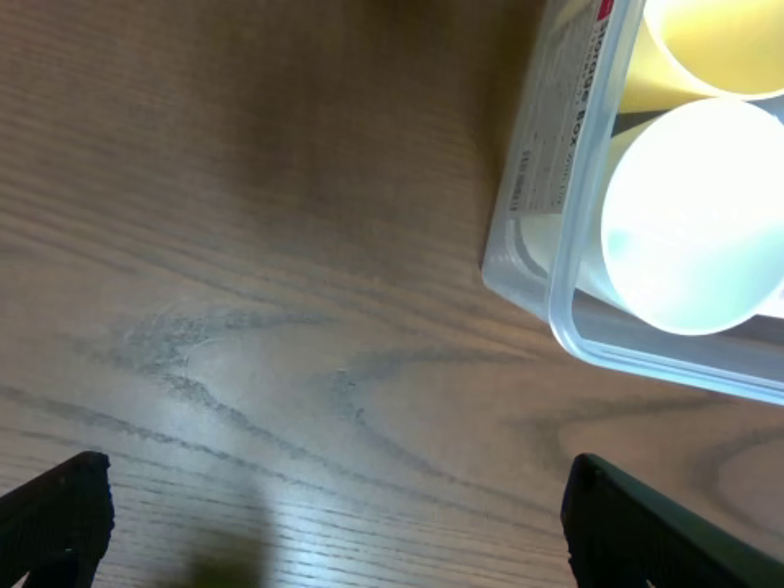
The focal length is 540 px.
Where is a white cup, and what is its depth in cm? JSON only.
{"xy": [703, 219], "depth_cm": 18.4}
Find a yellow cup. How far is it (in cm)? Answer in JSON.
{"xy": [742, 49], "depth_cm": 19.4}
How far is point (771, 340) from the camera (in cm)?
28.3
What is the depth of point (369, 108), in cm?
24.6
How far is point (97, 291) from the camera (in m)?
0.246
